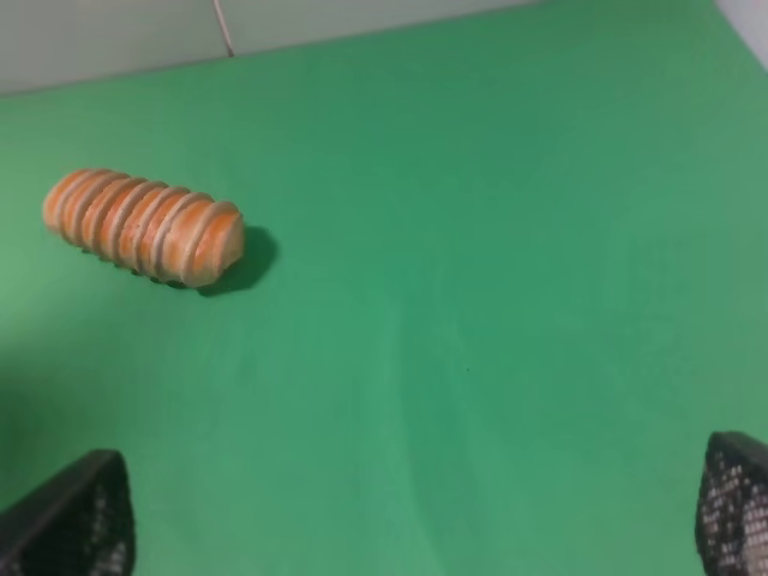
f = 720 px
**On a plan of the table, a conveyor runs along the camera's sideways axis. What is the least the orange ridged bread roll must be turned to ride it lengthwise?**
about 24°

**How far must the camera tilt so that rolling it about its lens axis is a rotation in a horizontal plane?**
about 40°

